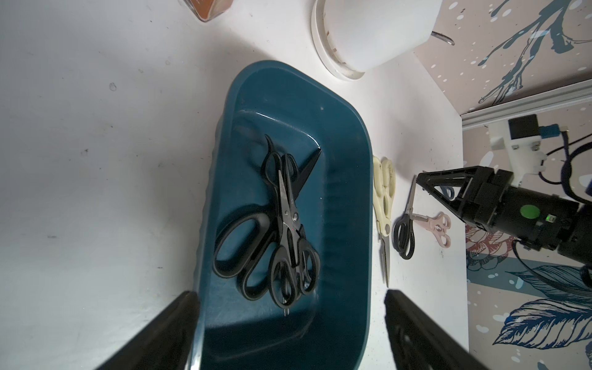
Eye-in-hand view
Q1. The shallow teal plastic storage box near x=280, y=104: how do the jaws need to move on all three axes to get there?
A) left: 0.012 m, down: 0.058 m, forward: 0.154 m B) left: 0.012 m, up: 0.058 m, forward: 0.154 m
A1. B) left: 0.012 m, up: 0.058 m, forward: 0.154 m

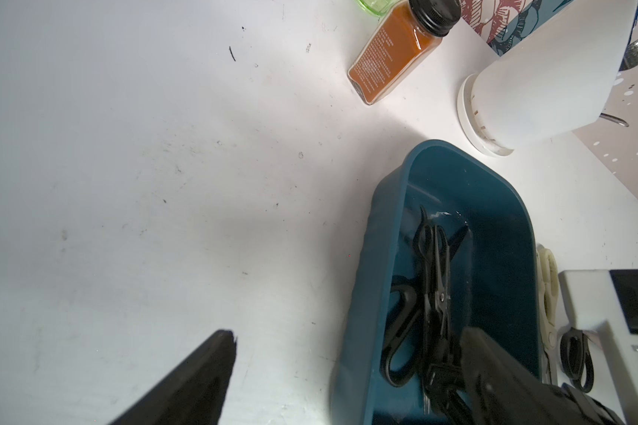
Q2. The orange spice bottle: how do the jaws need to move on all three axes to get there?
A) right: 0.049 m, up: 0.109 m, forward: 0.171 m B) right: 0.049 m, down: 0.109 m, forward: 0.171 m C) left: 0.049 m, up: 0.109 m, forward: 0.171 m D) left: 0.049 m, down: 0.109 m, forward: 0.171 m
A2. A) right: 0.049 m, up: 0.109 m, forward: 0.171 m

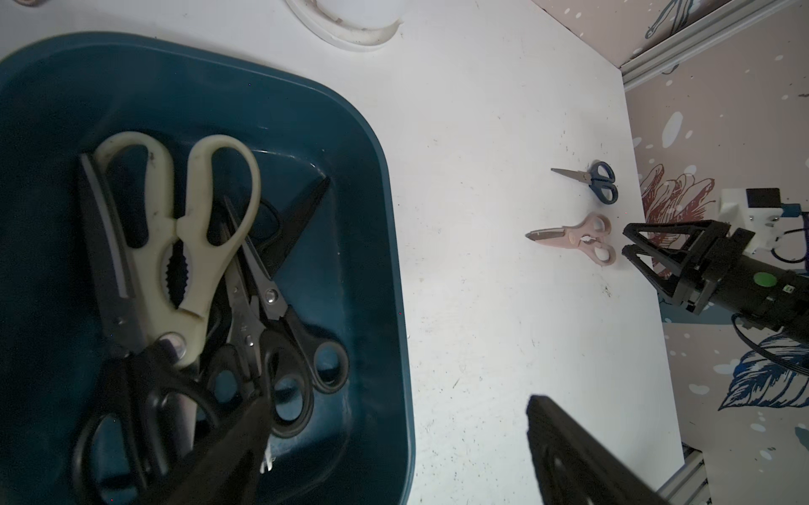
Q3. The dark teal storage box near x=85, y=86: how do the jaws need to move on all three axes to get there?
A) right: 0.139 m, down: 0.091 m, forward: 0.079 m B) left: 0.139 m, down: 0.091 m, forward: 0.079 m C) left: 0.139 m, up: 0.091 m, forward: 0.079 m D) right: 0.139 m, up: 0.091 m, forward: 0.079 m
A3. C) left: 0.139 m, up: 0.091 m, forward: 0.079 m

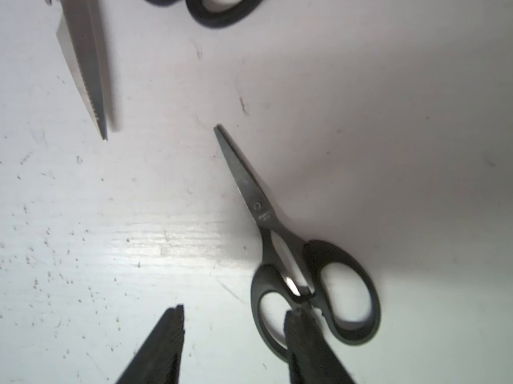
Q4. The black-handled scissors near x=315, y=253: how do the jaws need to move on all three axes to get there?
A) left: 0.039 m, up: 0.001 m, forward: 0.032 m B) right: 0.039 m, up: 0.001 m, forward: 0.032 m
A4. B) right: 0.039 m, up: 0.001 m, forward: 0.032 m

